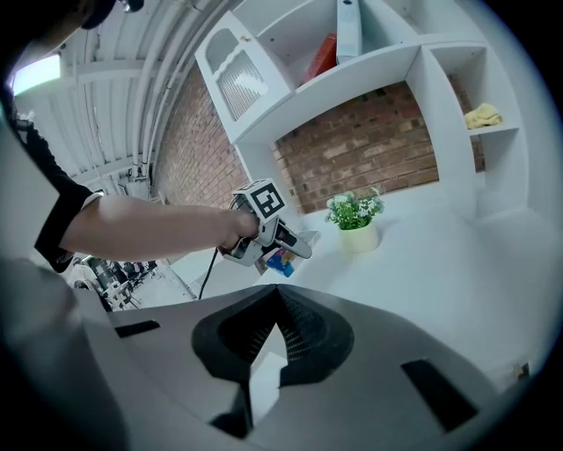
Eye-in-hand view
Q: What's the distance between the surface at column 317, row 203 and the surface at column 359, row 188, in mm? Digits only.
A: 240
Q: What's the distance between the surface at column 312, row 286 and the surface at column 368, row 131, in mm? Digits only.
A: 658
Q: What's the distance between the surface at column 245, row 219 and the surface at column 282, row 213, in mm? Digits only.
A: 411
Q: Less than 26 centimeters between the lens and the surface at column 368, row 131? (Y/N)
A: N
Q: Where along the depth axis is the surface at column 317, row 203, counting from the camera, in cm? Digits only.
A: 73.2
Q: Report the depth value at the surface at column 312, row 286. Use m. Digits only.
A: 0.329
